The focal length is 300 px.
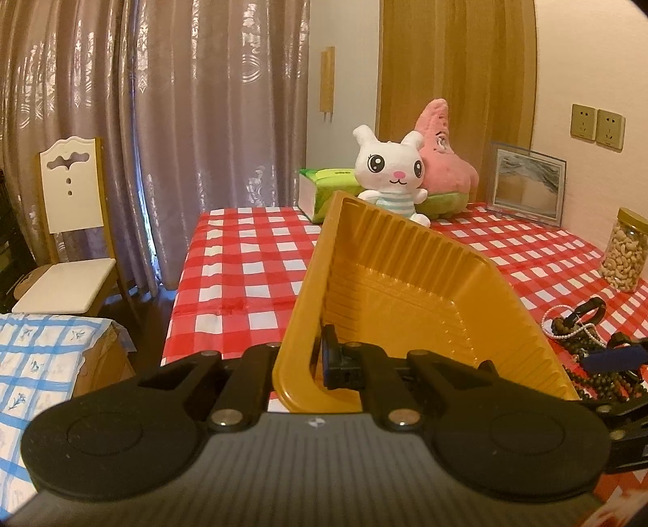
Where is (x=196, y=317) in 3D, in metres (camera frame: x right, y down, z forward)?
(-0.123, 0.062, 0.289)

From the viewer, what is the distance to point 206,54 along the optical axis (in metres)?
1.070

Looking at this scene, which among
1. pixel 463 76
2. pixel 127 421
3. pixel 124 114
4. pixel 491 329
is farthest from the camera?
pixel 124 114

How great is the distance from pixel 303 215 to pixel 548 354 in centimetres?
46.8

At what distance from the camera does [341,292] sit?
0.911 feet

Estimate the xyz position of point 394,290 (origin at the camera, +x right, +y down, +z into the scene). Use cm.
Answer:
(8.3, 3.5, 31.3)

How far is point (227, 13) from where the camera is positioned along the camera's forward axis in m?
1.009

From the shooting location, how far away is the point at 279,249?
1.447ft

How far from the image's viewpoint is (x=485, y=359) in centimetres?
23.8

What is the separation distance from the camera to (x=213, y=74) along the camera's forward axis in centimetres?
112.9

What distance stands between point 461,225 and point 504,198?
183 mm

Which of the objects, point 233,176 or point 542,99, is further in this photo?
point 233,176

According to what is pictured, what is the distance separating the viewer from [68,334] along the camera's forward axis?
1.846 feet

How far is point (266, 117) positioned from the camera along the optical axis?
126.7 cm

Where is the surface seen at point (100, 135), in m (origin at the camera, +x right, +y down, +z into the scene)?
(-1.024, -0.576, 1.073)

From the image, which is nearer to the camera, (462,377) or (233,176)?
(462,377)

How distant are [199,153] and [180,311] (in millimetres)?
1188

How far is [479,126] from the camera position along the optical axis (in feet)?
2.033

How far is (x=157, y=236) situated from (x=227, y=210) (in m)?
1.034

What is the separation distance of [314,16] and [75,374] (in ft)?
4.841

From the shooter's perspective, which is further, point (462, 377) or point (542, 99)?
point (542, 99)

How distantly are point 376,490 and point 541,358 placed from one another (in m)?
0.219

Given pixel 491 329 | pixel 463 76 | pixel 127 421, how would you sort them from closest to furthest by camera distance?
pixel 127 421, pixel 491 329, pixel 463 76
